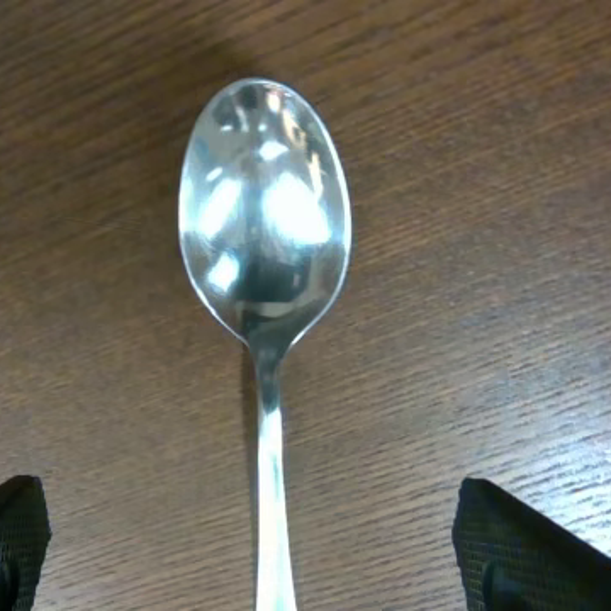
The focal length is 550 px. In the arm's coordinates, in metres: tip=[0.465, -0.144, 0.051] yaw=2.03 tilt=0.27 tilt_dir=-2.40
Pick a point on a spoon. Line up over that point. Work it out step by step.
Spoon: at (263, 221)
Going straight down, the gripper lands at: (261, 397)
Error right in the picture ~ 0.001 m
Error up in the picture ~ 0.047 m
Picture right, in the arm's axes = (cos(yaw), sin(yaw)) = (cos(2.03), sin(2.03)) = (-0.443, 0.896)
Picture up, in the arm's axes = (-sin(yaw), cos(yaw)) = (-0.896, -0.443)
Move = error right * picture right + error up * picture up = 0.001 * (-0.443, 0.896) + 0.047 * (-0.896, -0.443) = (-0.043, -0.020) m
Target = tip + move = (0.465, -0.144) + (-0.043, -0.020) = (0.422, -0.164) m
Length of the move = sqrt((-0.043)**2 + (-0.020)**2) = 0.047 m
Lined up before the move (within 0.02 m)? 0.047 >= 0.02, so no
